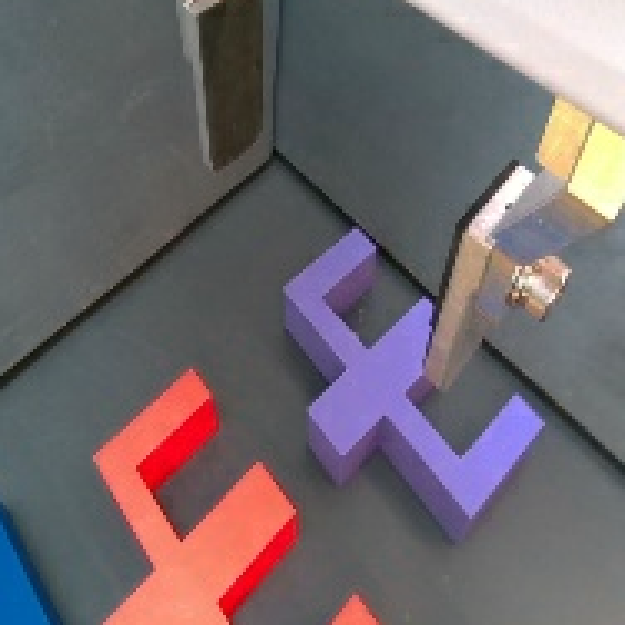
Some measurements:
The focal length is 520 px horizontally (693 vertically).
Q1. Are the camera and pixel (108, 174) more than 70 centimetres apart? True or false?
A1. False.

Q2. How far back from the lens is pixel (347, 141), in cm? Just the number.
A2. 41.0

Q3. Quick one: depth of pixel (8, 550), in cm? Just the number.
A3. 24.5

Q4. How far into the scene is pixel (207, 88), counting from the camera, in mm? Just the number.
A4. 166

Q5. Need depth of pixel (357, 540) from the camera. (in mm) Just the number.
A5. 291

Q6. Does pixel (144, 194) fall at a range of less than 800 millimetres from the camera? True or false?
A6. True.

